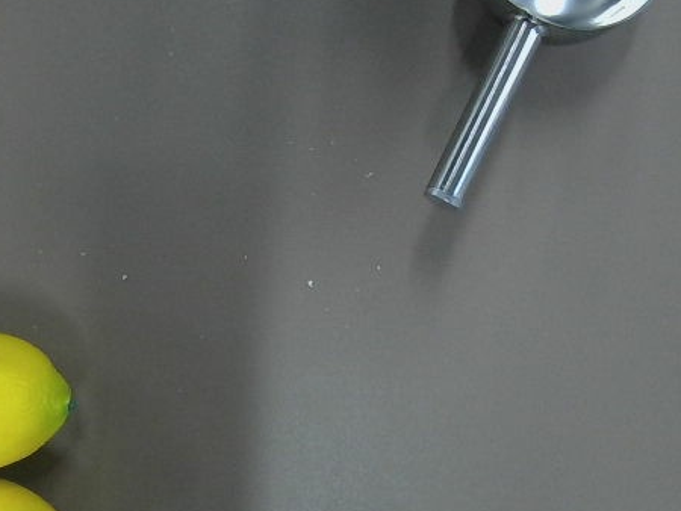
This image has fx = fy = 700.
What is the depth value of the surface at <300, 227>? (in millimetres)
372 mm
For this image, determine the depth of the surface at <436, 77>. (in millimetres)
366 mm
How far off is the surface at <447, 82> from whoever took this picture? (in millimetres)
366 mm
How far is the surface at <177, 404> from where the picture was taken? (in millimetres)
378 mm
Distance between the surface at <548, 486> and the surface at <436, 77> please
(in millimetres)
227 mm
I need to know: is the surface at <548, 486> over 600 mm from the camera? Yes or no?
No
